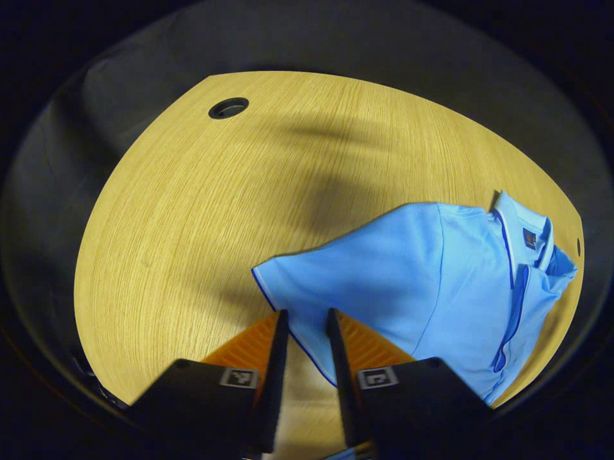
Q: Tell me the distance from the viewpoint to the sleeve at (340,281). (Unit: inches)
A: 6
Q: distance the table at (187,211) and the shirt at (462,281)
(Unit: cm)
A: 27
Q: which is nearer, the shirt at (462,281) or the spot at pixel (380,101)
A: shirt at (462,281)
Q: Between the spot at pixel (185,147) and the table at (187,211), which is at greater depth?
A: spot at pixel (185,147)
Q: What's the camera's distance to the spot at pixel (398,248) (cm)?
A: 15
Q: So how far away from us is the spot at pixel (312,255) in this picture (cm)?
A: 15
